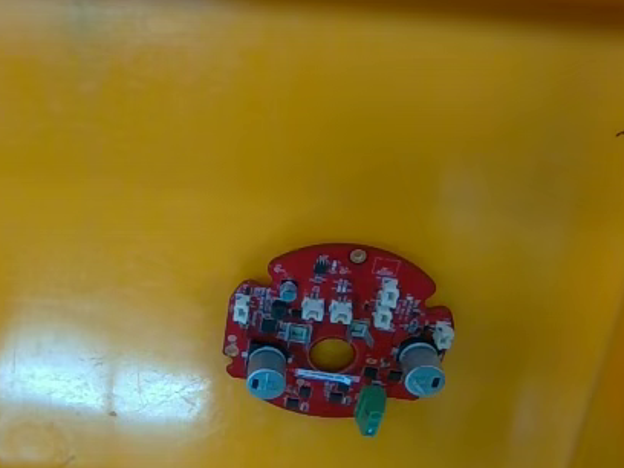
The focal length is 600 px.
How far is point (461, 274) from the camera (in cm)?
24.4
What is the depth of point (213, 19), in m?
0.209
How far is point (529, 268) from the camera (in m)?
0.243
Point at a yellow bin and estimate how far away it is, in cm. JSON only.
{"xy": [124, 52], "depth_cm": 21.4}
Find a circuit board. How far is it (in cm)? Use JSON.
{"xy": [380, 306], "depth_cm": 23.5}
